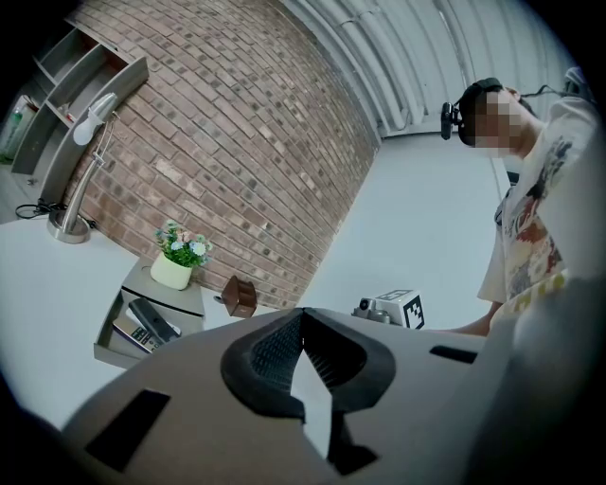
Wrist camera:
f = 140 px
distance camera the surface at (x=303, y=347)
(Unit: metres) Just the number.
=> 0.102
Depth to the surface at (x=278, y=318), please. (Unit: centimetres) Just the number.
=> 9.0
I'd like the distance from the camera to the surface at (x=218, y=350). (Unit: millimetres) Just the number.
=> 51
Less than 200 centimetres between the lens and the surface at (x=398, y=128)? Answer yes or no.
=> yes
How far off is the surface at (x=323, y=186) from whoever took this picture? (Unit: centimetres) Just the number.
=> 88.9
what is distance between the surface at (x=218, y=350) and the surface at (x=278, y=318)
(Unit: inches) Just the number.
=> 1.8
